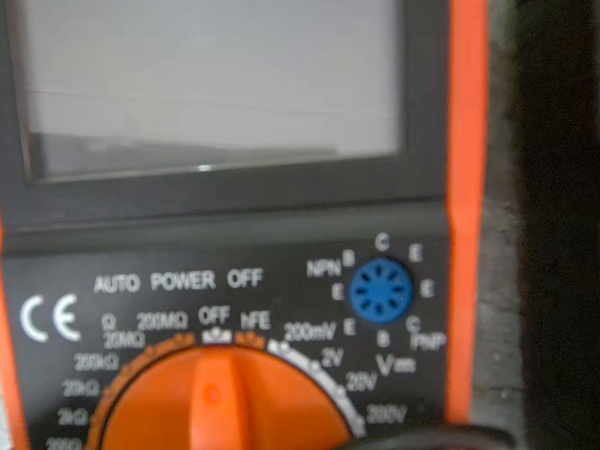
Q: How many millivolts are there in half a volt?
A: Half a volt is 500 millivolts.
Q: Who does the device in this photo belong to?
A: I can't tell from the photo.
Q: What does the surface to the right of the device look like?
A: Greyish and rough, with a dark area beside it.
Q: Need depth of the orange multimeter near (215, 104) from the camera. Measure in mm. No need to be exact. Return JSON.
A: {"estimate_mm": 63}
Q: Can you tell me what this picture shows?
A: It's a slightly blurry close-up of a black and orange digital multimeter with a blank screen, an orange dial and a round blue socket.
